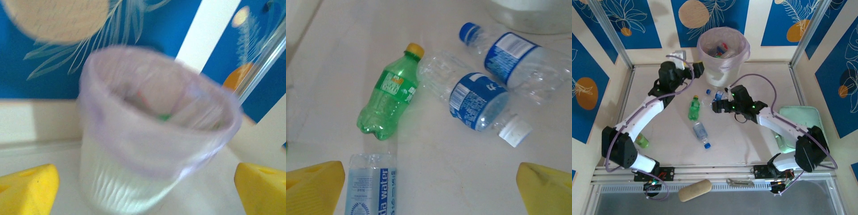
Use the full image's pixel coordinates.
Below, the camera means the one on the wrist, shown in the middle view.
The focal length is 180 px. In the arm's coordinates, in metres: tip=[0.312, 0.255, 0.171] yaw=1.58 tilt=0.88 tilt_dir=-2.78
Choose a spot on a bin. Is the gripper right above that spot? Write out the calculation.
Bin: pixel (536, 15)
Spot straight below the gripper: (477, 169)
Gap right in the image ≈ 0.095 m
Gap up in the image ≈ 0.179 m
Image right, in the arm's axes = (cos(yaw), sin(yaw)) = (cos(1.58), sin(1.58)) = (-0.009, 1.000)
Image up, in the arm's axes = (-sin(yaw), cos(yaw)) = (-1.000, -0.009)
Move = gap right × image right + gap up × image up = 0.095 × (-0.009, 1.000) + 0.179 × (-1.000, -0.009) = (-0.180, 0.093) m
New position = tip + move = (0.312, 0.255) + (-0.180, 0.093) = (0.132, 0.348) m
Distance to move = √((-0.180)² + 0.093²) = 0.203 m
Lined up (within 0.02 m)? 0.203 ≥ 0.02, so no
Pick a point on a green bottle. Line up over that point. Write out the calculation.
Green bottle: pixel (390, 104)
Spot straight below the gripper: (477, 169)
Gap right in the image ≈ -0.112 m
Gap up in the image ≈ 0.092 m
Image right, in the arm's axes = (cos(yaw), sin(yaw)) = (cos(1.58), sin(1.58)) = (-0.009, 1.000)
Image up, in the arm's axes = (-sin(yaw), cos(yaw)) = (-1.000, -0.009)
Move = gap right × image right + gap up × image up = -0.112 × (-0.009, 1.000) + 0.092 × (-1.000, -0.009) = (-0.091, -0.113) m
New position = tip + move = (0.312, 0.255) + (-0.091, -0.113) = (0.221, 0.142) m
Distance to move = √((-0.091)² + (-0.113)²) = 0.145 m
Lined up before moving (within 0.02 m)? 0.145 ≥ 0.02, so no
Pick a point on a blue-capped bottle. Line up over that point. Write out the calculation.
Blue-capped bottle: pixel (513, 56)
Spot straight below the gripper: (477, 169)
Gap right in the image ≈ 0.061 m
Gap up in the image ≈ 0.119 m
Image right, in the arm's axes = (cos(yaw), sin(yaw)) = (cos(1.58), sin(1.58)) = (-0.009, 1.000)
Image up, in the arm's axes = (-sin(yaw), cos(yaw)) = (-1.000, -0.009)
Move = gap right × image right + gap up × image up = 0.061 × (-0.009, 1.000) + 0.119 × (-1.000, -0.009) = (-0.120, 0.060) m
New position = tip + move = (0.312, 0.255) + (-0.120, 0.060) = (0.192, 0.315) m
Distance to move = √((-0.120)² + 0.060²) = 0.134 m
Lined up before moving (within 0.02 m)? 0.134 ≥ 0.02, so no
